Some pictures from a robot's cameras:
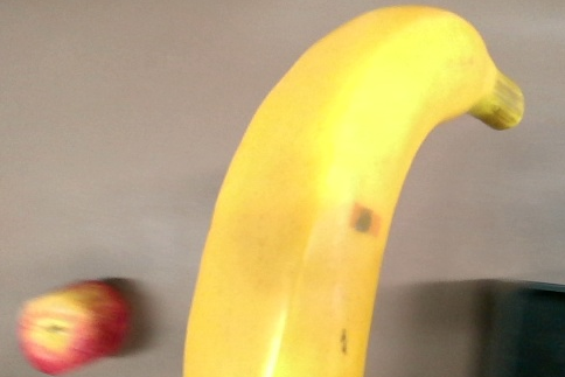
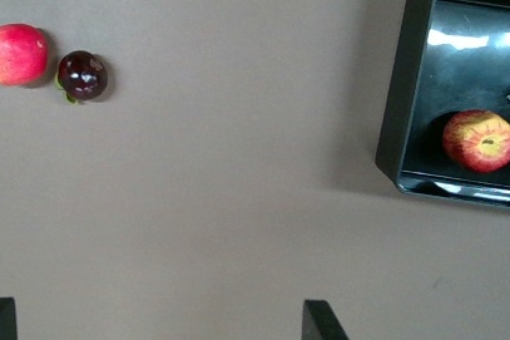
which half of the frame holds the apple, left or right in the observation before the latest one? Left.
